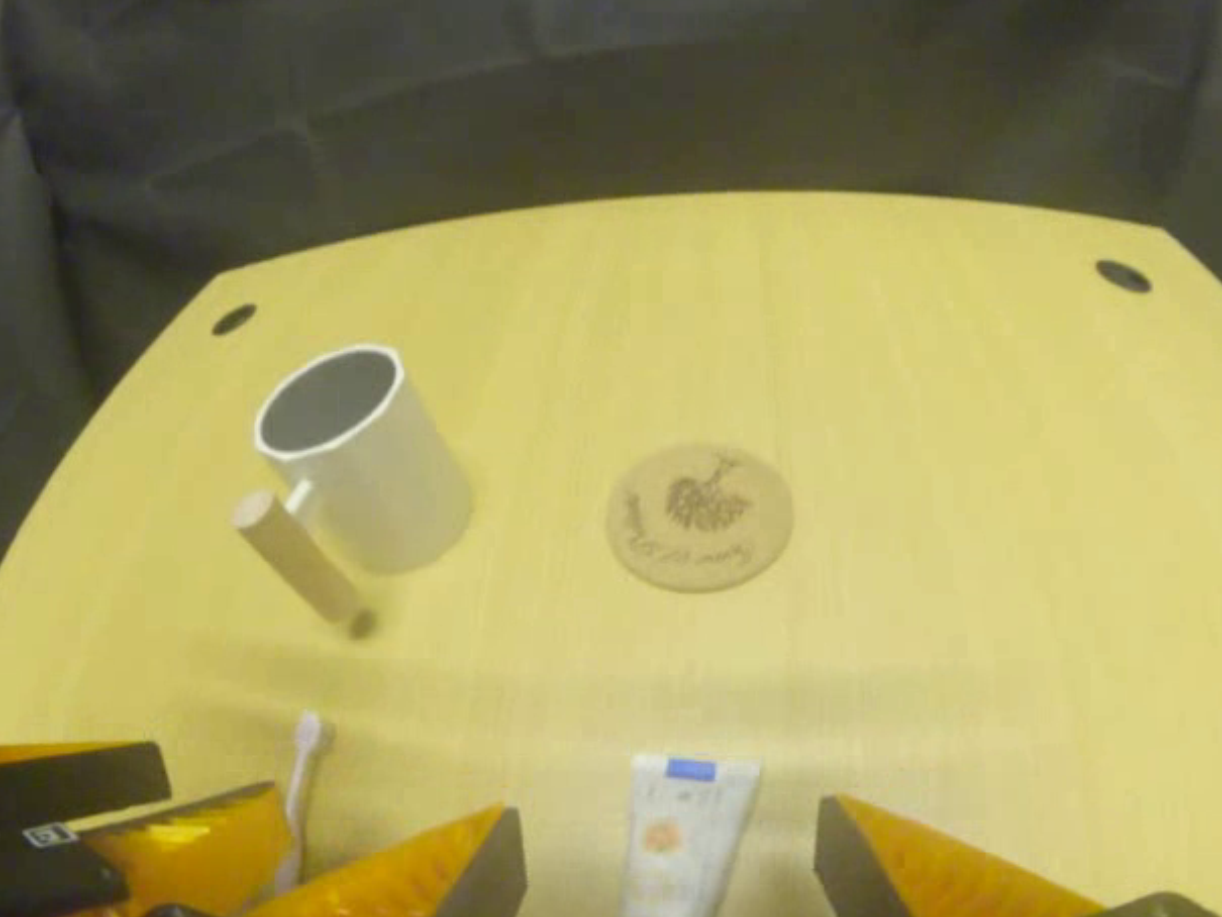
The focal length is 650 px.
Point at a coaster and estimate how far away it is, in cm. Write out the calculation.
Location: (703, 516)
Edge pixels: (608, 518), (792, 518)
Apparent size = 792 - 608 = 184 px
True size ~ 9.5 cm
Distance = focal length * true size / apparent size = 650 * 9.5 / 184 = 33.6 cm
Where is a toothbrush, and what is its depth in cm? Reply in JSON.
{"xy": [308, 728], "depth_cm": 25.8}
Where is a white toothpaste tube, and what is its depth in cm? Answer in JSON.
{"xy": [693, 792], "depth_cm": 21.7}
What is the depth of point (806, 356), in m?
0.415
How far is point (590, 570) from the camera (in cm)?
32.0
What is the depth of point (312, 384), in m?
0.289
